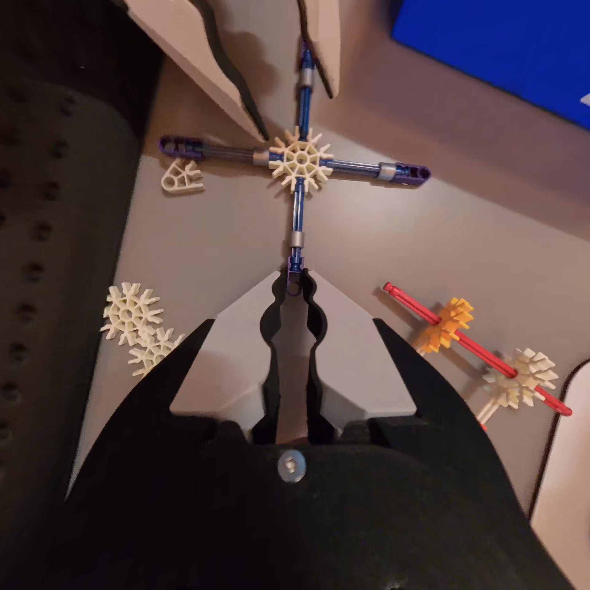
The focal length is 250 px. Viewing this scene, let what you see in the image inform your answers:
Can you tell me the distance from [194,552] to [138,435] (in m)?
0.029

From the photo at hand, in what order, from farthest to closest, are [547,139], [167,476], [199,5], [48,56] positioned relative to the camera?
1. [547,139]
2. [48,56]
3. [199,5]
4. [167,476]

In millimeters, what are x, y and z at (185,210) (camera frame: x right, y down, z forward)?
(-67, -52, 152)

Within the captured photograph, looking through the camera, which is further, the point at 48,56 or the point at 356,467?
the point at 48,56

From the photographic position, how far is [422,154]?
15.7cm

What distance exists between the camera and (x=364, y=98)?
0.503 feet

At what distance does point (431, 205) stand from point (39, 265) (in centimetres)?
22.8

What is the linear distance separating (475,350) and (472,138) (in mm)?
134

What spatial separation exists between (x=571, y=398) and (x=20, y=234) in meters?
0.347

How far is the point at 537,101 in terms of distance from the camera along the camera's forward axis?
0.154m

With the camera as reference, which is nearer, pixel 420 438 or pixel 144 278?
pixel 420 438

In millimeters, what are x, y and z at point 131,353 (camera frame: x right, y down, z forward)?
(-99, 35, 150)

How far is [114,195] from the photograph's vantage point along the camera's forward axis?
137 millimetres

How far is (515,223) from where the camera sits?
6.41 inches

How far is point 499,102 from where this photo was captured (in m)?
0.157

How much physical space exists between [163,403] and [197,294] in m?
0.099

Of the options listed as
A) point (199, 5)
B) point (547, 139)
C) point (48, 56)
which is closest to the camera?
point (199, 5)

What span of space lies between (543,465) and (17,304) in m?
0.343

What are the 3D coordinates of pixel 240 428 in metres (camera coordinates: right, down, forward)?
(-0.013, 0.032, 0.059)

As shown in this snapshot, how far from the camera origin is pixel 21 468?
13.6 cm

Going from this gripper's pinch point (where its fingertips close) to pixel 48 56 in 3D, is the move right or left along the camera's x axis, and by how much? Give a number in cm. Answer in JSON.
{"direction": "left", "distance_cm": 12.3}

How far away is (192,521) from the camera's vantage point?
1.67 inches

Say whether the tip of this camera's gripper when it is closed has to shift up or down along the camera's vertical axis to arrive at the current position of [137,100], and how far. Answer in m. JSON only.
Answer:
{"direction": "up", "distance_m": 0.092}

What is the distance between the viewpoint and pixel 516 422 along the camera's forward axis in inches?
6.74

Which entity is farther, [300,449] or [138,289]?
[138,289]

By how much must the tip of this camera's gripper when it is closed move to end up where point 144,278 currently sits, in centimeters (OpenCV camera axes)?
(-9.3, 0.5, 0.0)

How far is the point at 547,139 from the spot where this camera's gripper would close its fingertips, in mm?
184
